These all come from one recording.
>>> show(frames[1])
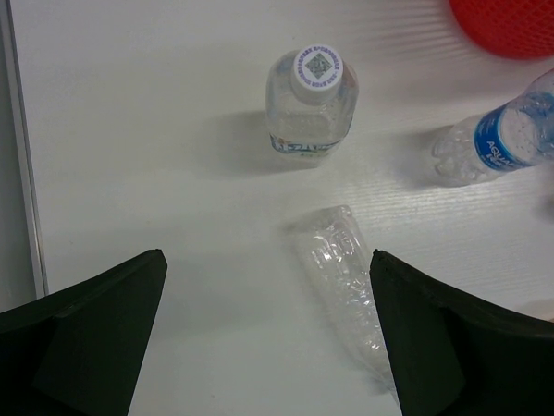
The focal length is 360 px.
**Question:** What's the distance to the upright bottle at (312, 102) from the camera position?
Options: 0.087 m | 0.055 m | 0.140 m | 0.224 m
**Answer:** 0.224 m

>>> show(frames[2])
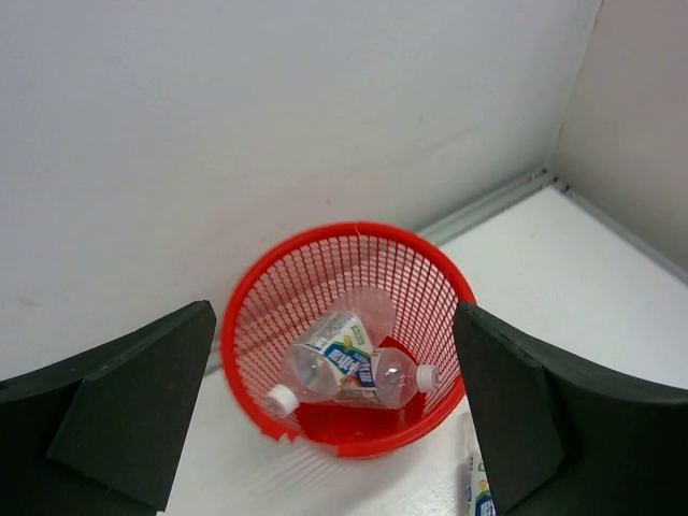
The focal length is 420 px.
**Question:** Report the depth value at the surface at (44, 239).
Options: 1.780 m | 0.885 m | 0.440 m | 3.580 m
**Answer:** 0.440 m

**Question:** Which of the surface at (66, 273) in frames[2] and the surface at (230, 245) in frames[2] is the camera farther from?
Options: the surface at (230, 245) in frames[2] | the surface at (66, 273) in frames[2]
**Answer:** the surface at (230, 245) in frames[2]

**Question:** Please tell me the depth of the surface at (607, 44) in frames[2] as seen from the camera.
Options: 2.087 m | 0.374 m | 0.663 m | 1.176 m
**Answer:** 0.663 m

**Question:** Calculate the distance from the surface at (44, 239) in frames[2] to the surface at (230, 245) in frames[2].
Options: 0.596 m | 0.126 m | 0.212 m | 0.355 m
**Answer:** 0.212 m

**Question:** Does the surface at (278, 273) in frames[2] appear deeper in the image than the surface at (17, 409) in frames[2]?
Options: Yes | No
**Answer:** Yes

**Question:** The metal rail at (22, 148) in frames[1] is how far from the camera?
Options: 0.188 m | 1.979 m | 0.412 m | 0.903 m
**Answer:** 0.412 m

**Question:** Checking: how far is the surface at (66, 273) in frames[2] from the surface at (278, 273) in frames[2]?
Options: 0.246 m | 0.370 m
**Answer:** 0.246 m

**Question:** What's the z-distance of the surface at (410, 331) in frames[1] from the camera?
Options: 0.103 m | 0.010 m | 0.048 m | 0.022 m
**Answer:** 0.103 m

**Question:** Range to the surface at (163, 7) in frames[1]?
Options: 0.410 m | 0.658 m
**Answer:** 0.410 m

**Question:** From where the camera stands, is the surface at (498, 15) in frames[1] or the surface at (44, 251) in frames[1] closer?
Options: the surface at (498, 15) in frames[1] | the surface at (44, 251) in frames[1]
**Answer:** the surface at (498, 15) in frames[1]

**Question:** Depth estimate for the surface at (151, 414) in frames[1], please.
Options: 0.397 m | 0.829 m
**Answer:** 0.397 m

